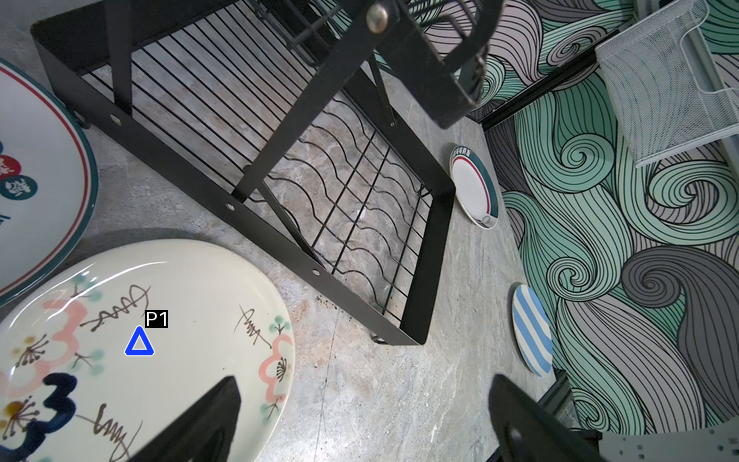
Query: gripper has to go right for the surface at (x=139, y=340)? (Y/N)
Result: N
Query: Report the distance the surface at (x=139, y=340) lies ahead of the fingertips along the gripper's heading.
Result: around 3.6in
